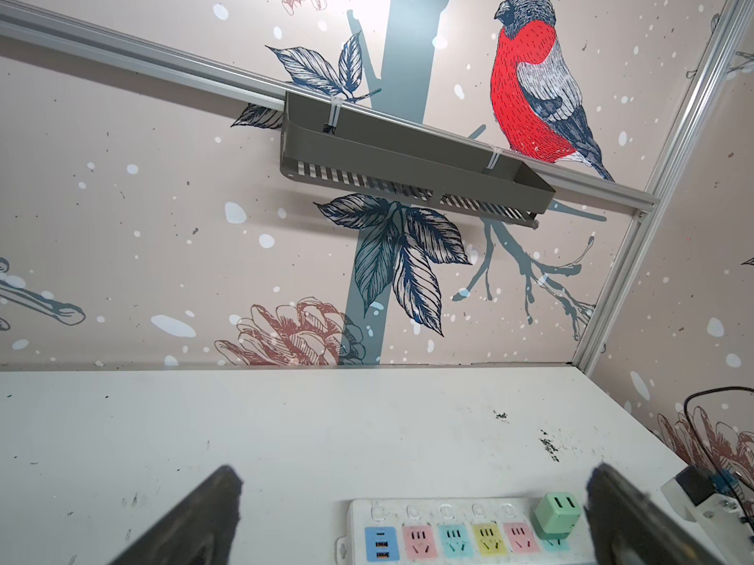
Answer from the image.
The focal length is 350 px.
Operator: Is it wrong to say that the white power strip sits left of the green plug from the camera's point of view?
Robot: no
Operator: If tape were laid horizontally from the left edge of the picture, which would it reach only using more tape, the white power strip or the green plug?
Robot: the green plug
